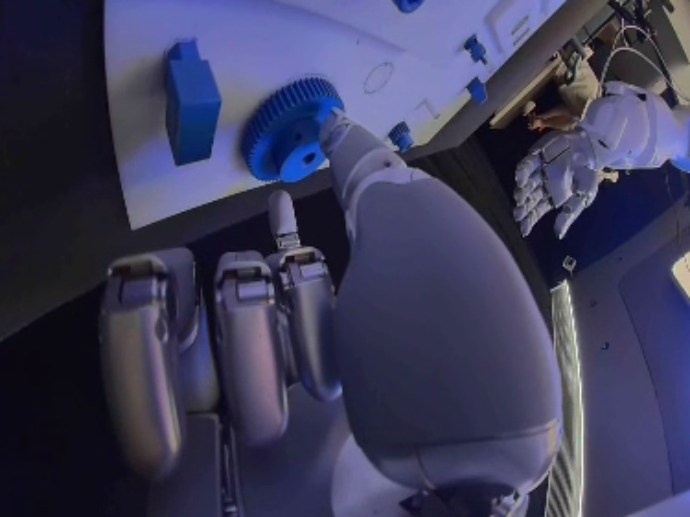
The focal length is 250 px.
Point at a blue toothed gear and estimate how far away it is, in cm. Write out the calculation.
Location: (280, 140)
Edges: (252, 172), (334, 90)
Span in the image = √((334 − 252)² + (172 − 90)²) = 116 px
Actual span ≈ 5.5 cm
Distance from the camera = focal length × actual span ÷ span in the image = 250 × 5.5 ÷ 116 = 11.9 cm
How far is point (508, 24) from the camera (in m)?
0.17
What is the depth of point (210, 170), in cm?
12.2
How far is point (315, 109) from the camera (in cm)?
12.0
